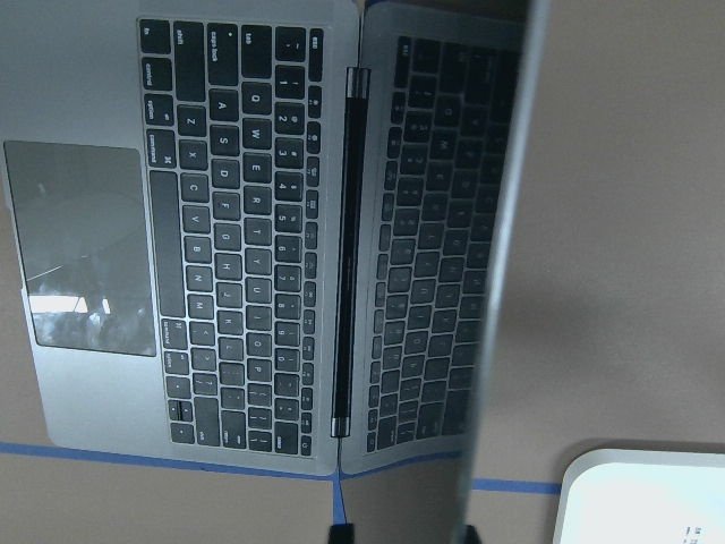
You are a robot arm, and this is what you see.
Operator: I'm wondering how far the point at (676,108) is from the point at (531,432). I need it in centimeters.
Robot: 21.2
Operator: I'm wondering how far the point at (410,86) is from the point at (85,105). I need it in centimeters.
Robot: 18.4
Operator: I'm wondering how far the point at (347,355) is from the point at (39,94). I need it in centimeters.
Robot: 23.7
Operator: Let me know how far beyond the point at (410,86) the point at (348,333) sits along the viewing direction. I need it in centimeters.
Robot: 5.2
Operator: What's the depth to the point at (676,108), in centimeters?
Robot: 27.6
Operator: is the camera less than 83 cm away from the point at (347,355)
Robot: Yep
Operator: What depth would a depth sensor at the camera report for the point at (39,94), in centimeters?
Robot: 29.8
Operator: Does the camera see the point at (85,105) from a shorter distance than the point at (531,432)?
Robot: Yep
